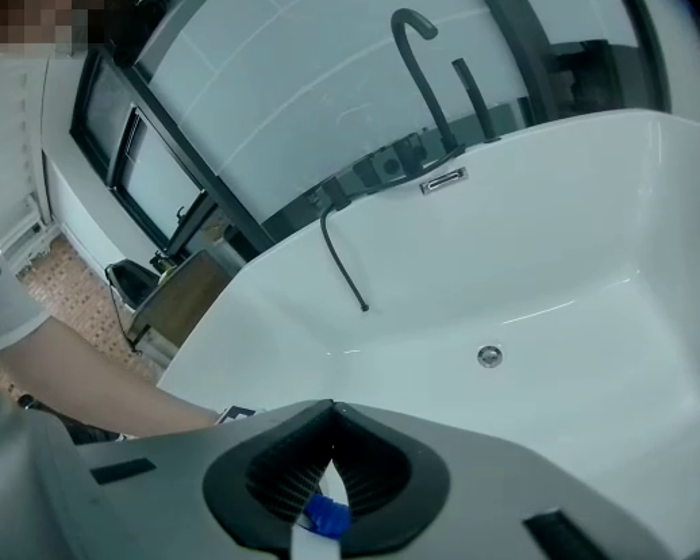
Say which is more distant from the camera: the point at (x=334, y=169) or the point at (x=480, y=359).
The point at (x=334, y=169)

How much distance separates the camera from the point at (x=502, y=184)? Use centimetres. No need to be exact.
36 centimeters

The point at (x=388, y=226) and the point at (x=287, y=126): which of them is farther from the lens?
The point at (x=287, y=126)

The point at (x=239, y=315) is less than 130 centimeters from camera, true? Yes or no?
Yes

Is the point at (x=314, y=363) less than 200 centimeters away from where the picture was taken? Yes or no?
Yes

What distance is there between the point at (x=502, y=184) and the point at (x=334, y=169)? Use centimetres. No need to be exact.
71 centimeters

